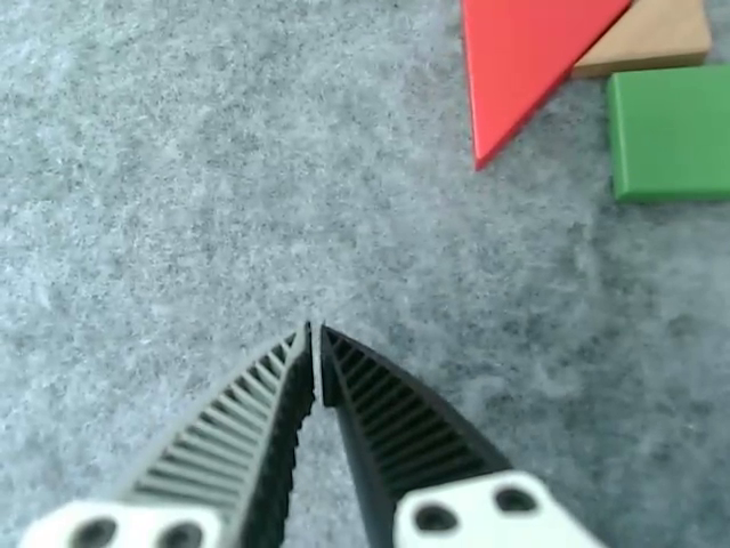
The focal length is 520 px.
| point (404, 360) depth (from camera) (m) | 0.142 |
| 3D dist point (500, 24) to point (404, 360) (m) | 0.097 |
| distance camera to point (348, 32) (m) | 0.160 |
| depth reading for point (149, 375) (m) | 0.152 |
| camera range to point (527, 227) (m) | 0.142 |
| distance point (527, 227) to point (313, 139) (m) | 0.067 |
